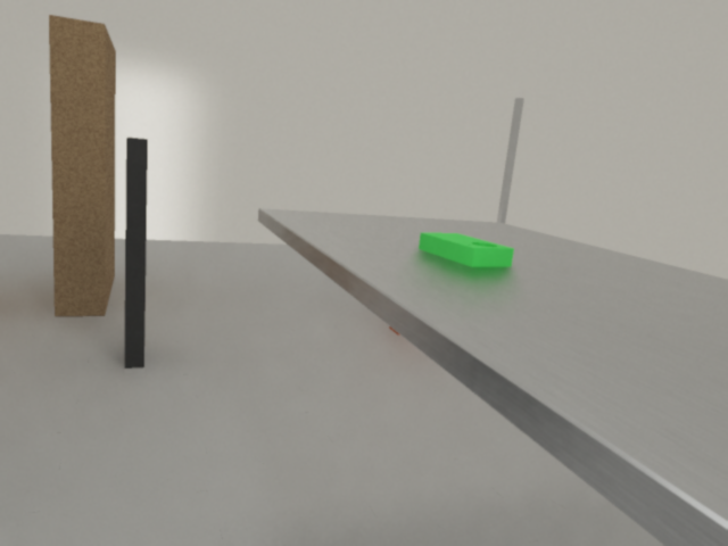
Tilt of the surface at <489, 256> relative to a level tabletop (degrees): 90
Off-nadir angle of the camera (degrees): 78
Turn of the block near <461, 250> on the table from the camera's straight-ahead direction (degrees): 30
